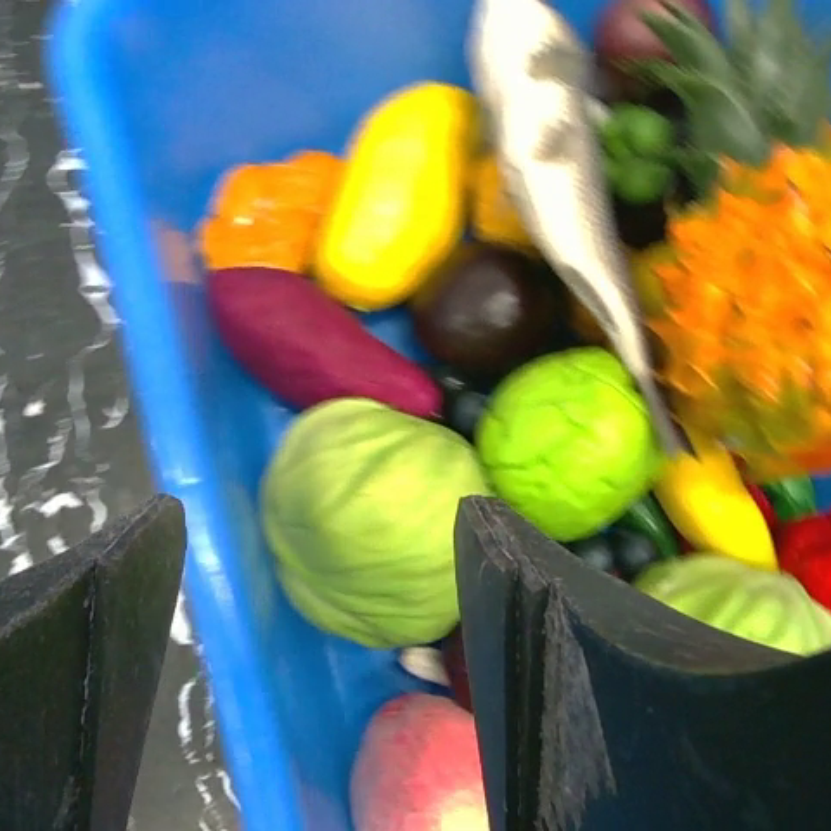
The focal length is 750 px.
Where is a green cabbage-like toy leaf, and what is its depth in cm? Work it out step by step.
Pixel: (371, 476)
Endpoints: (340, 634), (392, 409)
Size in the image = sqrt((392 - 340)^2 + (634 - 409)^2) = 231 px
Physical size: about 8.7 cm
Distance from the camera = focal length * physical size / size in the image = 750 * 8.7 / 231 = 28.2 cm
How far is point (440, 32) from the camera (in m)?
0.330
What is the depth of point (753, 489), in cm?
34.2
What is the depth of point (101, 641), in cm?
9.7
